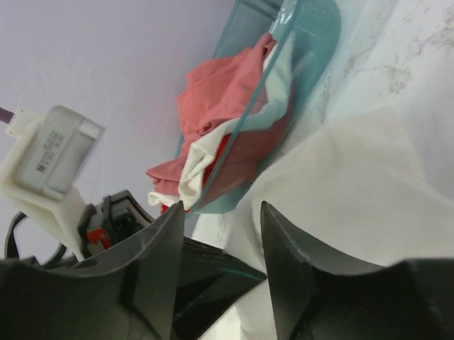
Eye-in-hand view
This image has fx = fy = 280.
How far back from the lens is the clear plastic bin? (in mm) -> 326 millimeters
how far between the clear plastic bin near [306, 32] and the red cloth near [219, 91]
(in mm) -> 175 millimeters
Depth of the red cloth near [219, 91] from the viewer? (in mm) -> 461 millimeters
